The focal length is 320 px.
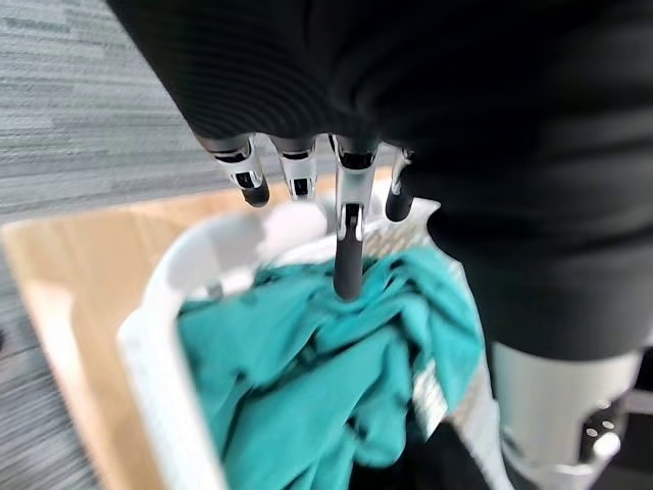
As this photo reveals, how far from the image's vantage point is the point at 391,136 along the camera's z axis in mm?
66

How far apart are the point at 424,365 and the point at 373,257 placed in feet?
0.32

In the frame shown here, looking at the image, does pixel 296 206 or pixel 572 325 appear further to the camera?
pixel 296 206

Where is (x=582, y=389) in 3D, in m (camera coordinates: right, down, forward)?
(0.053, 0.027, 0.068)

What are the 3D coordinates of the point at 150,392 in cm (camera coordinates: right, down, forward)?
(-10.9, 7.7, 19.1)

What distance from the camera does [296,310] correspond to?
223 mm

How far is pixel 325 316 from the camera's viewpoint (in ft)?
0.76

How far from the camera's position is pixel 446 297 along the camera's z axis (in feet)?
0.89

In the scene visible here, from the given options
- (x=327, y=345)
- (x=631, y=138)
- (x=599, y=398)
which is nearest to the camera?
(x=631, y=138)

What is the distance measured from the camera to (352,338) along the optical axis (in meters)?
0.24

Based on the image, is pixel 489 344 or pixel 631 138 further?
pixel 489 344

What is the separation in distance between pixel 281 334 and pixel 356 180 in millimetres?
131

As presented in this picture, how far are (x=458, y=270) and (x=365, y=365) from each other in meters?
0.12

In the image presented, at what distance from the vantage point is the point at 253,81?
0.07 metres

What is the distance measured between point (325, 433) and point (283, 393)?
4.0 cm

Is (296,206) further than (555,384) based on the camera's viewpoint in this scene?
Yes

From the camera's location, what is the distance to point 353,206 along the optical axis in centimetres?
14.0

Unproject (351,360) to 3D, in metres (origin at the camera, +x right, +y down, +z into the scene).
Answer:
(0.013, 0.073, 0.238)

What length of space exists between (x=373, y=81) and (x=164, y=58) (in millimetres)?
43

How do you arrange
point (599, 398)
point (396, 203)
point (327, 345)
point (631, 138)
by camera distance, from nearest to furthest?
1. point (631, 138)
2. point (599, 398)
3. point (396, 203)
4. point (327, 345)

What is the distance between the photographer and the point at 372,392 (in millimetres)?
246

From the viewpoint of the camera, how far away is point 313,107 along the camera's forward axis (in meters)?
0.07

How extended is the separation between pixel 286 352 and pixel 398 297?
97 millimetres
